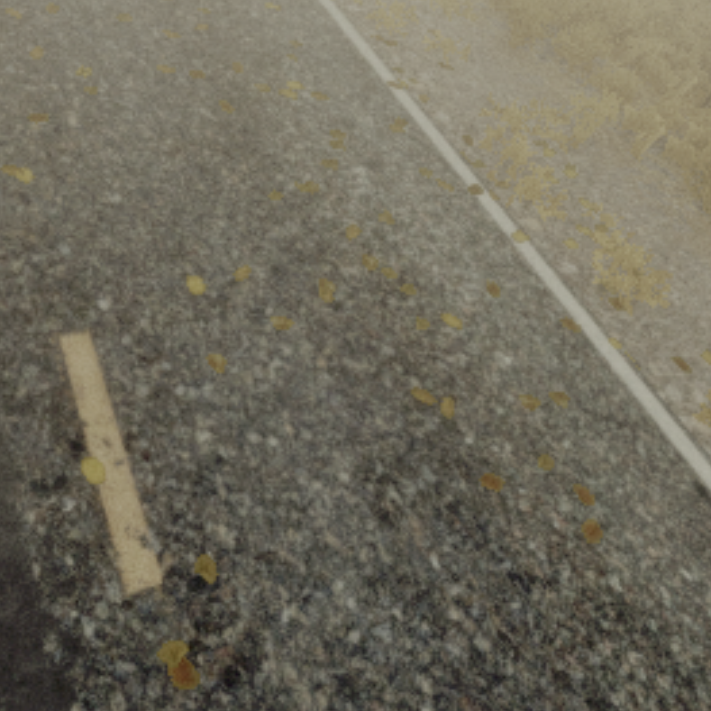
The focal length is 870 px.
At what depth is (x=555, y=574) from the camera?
5.01 metres

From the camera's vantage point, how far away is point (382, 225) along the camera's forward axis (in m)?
6.45

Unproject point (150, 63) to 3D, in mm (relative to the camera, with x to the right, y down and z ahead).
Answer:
(-1728, -2452, 6825)

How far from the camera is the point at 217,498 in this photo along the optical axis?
15.0 feet

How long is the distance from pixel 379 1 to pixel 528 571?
662cm

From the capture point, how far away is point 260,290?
558cm

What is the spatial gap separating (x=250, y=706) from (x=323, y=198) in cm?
357

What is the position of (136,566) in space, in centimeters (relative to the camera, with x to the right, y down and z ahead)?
(-104, 94, 421)

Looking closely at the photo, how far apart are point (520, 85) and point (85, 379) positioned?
6.15 meters

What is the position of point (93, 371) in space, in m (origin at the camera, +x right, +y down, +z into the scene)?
(-1.46, 0.07, 4.77)

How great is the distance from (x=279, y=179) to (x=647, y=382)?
116 inches

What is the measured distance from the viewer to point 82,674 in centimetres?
386

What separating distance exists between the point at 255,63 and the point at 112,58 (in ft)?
4.33

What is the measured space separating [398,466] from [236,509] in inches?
39.2

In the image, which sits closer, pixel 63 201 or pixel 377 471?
pixel 377 471

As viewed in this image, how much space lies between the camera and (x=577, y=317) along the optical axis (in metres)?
6.56

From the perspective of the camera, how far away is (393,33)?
8958 millimetres

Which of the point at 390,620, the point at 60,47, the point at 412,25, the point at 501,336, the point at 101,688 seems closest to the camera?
the point at 101,688

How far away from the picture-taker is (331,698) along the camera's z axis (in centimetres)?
418

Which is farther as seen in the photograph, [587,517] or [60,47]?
[60,47]

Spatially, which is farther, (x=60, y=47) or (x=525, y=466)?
(x=60, y=47)

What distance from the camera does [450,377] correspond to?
18.6 ft

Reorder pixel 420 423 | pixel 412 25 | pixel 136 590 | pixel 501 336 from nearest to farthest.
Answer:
pixel 136 590 < pixel 420 423 < pixel 501 336 < pixel 412 25
